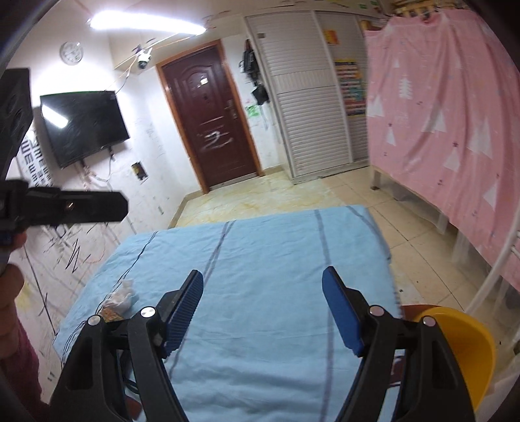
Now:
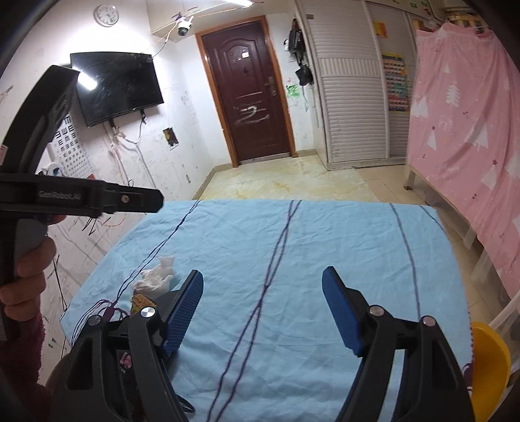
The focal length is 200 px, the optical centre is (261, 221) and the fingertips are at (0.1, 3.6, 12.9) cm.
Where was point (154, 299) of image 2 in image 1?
[119, 313]
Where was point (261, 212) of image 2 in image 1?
[200, 235]
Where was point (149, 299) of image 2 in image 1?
[116, 313]
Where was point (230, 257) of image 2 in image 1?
[174, 275]
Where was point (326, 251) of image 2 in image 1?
[248, 262]
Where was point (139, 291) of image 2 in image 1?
[107, 307]
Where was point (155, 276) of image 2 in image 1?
[119, 295]
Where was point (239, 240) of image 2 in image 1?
[182, 261]
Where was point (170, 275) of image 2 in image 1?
[129, 293]
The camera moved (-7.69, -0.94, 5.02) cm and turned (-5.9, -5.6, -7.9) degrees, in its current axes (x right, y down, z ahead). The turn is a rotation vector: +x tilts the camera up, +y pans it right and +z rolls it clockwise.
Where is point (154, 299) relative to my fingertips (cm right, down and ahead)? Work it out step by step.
In image 1: (119, 313)
Lens distortion: too large to triangulate
Estimated depth: about 20.4 cm
Right of the camera: about -13.0 cm
Down from the camera: about 9.5 cm
From the fingertips = (right, down, depth) - fingertips = (-13.0, 9.5, 20.4) - (0.1, 3.6, 12.9) = (-13.1, 5.9, 7.5) cm
Between the fingers? no
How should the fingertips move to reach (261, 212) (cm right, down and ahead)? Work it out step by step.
In image 1: (200, 235)
Lens distortion: small
Without the rotation = (200, 235) rotated by (5.9, 5.6, 7.9) degrees = (221, 207)
Parallax in x = 221 - 261 = -40 px
Pixels from centre = 221 - 261 = -40 px
Depth = (focal length * move right - pixels from centre * move ahead) / parallax = (200 * (-7.69) - (-40) * 5.02) / (-40) = (-1538 - (-200.8)) / (-40) = -1337.2 / (-40) = 33.4 cm
Right of the camera = (x - centre x) * depth / focal length = (261 - 261) * 33.4 / 200 = 0.0 cm
Down from the camera = (y - centre y) * depth / focal length = (212 - 221) * 33.4 / 200 = -1.5 cm
From the fingertips = (right, down, depth) - fingertips = (0.0, -1.5, 33.4) - (0.1, 3.6, 12.9) = (-0.1, -5.1, 20.5) cm
Between the fingers? no
